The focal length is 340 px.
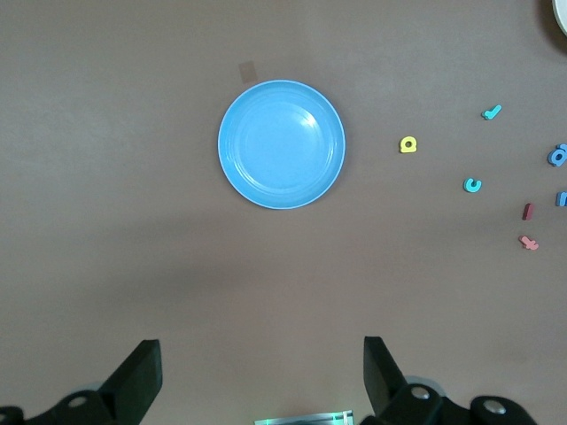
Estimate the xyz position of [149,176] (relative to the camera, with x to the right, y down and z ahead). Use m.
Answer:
(-0.227, -0.066, 0.567)

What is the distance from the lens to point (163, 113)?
0.545 metres

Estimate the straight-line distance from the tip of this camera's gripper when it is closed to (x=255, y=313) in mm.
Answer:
471

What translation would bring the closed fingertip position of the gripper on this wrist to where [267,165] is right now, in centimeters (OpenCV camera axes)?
(-2.1, -14.5, 39.2)

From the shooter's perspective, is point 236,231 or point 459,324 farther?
point 459,324

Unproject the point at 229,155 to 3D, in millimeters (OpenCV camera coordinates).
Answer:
(-90, -96, 541)

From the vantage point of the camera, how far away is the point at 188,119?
0.547 m

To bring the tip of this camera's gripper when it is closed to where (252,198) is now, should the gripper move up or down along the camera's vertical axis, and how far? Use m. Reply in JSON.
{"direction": "up", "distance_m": 0.091}

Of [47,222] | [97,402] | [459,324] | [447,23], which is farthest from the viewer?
[459,324]

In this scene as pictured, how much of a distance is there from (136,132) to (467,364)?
28.40 inches

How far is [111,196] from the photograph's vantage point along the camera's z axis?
22.57 inches

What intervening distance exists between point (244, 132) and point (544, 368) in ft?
2.305

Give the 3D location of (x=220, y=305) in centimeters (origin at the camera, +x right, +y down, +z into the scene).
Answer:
(-11.9, 16.1, 61.6)

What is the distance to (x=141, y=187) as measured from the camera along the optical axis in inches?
22.45

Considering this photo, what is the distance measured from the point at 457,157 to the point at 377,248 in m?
0.199

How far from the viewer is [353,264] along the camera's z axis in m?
0.599

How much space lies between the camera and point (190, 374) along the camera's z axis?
0.647 m

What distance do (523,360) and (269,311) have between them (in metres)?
0.487

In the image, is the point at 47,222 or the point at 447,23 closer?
the point at 447,23

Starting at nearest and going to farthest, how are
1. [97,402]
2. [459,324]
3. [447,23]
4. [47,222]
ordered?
[97,402] → [447,23] → [47,222] → [459,324]

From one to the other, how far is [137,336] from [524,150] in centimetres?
74.4

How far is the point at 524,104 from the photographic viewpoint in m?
0.542

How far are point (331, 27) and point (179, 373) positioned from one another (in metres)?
0.657

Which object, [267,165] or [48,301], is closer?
[267,165]

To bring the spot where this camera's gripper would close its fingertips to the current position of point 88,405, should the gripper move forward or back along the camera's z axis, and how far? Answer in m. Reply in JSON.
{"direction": "back", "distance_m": 0.064}

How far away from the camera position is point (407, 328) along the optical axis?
2.053ft

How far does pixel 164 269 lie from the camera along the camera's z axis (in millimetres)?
601
